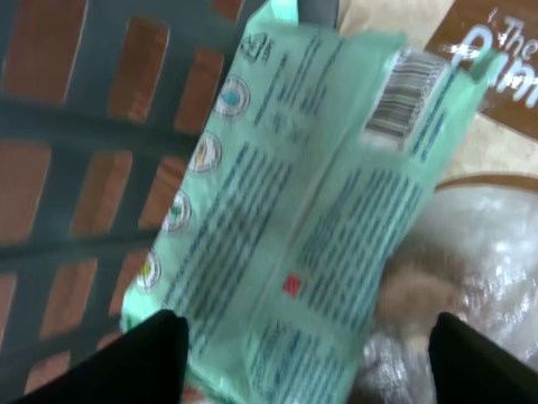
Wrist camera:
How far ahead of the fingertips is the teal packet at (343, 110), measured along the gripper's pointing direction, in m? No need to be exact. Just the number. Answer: 0.03
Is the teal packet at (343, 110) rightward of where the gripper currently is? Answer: yes
